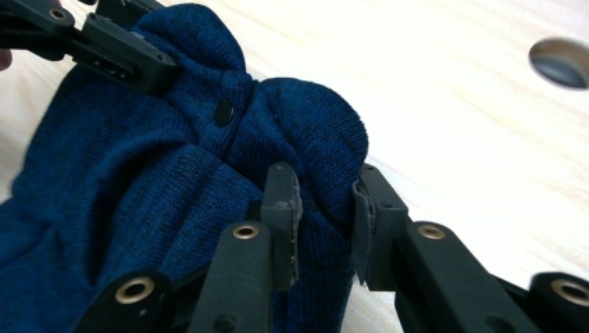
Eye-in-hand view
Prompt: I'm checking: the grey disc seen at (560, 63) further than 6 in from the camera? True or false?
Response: True.

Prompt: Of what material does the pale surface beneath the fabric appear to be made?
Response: The pale surface appears to be made of wood.

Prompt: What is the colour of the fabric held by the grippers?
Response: Dark navy blue

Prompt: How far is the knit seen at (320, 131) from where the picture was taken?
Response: 3.5 in.

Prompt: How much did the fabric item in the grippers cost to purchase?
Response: The price of the fabric item cannot be determined from the photo.

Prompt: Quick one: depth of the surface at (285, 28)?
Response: 9.8 in.

